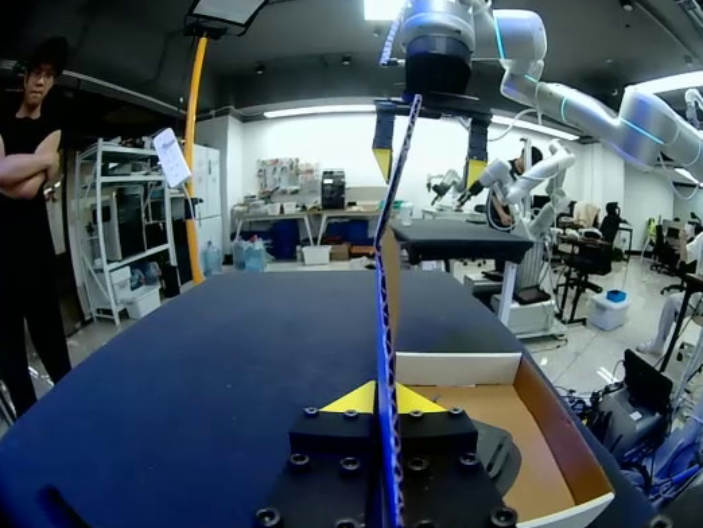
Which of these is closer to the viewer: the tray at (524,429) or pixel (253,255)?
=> The nearer one is the tray at (524,429).
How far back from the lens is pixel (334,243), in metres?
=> I'd say 4.646 metres.
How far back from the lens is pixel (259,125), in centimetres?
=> Maybe 468.5 centimetres.
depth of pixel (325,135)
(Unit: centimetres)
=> Depth: 463.8 centimetres.
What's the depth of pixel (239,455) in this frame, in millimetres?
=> I'd say 185 millimetres.
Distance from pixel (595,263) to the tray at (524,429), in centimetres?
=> Around 267.0 centimetres.
